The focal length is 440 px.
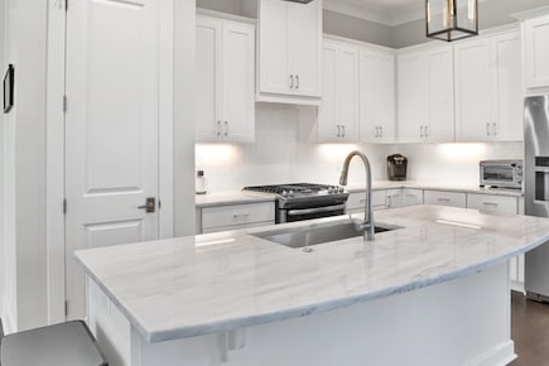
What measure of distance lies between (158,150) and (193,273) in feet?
5.51

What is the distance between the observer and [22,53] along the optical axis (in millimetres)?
2568

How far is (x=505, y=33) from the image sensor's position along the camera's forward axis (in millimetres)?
4073

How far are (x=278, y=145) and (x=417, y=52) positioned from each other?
6.37 ft

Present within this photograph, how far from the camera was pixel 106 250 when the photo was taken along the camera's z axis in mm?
1900

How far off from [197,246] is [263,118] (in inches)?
104

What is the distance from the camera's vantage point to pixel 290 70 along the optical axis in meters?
4.06

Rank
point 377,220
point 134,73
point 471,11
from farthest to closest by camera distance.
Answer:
point 134,73
point 377,220
point 471,11

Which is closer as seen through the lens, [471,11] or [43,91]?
[471,11]

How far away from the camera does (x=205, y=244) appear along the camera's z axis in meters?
1.98

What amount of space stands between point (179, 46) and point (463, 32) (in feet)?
6.27

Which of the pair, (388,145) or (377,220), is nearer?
(377,220)

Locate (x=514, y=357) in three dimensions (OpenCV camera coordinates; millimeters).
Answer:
(1466, 1062, 2747)

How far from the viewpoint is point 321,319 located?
1.78 m

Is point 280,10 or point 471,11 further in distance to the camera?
point 280,10

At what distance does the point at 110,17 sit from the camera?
2.81 m

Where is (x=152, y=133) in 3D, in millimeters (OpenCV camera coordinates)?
(-824, -341, 3008)

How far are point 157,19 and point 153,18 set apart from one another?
0.09ft

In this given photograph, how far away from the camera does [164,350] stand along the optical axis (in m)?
1.41

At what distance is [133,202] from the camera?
2970 mm

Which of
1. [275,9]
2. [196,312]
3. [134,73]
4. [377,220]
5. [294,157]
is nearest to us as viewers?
[196,312]

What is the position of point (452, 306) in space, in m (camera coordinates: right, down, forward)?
(0.91, 0.63, 2.30)

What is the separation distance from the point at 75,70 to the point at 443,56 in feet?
11.9
